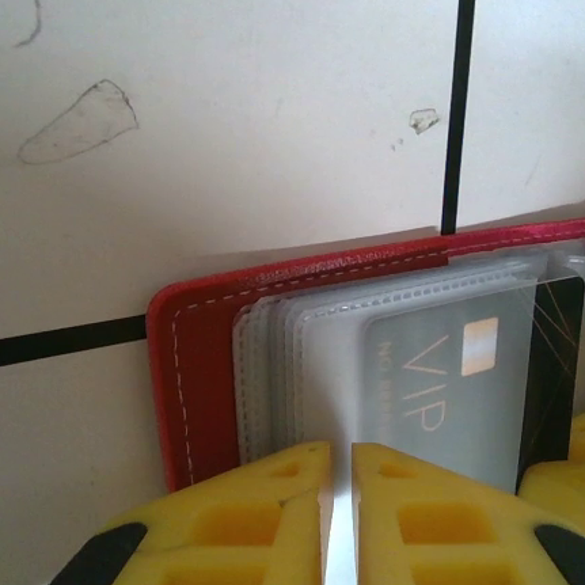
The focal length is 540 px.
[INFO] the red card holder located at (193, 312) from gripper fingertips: 3.9 centimeters.
